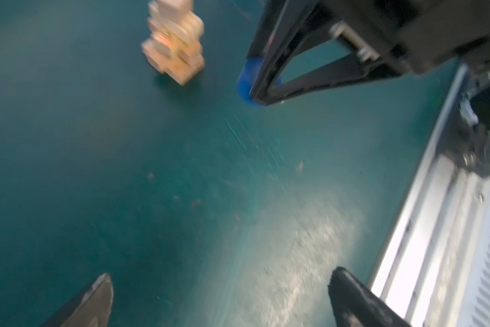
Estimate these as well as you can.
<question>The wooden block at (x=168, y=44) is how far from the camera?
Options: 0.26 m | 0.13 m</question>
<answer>0.26 m</answer>
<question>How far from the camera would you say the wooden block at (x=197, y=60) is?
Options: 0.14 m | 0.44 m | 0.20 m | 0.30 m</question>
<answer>0.30 m</answer>
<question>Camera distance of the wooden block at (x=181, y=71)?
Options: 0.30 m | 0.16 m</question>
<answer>0.30 m</answer>
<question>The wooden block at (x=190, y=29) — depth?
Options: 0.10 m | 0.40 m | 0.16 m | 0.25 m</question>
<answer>0.25 m</answer>
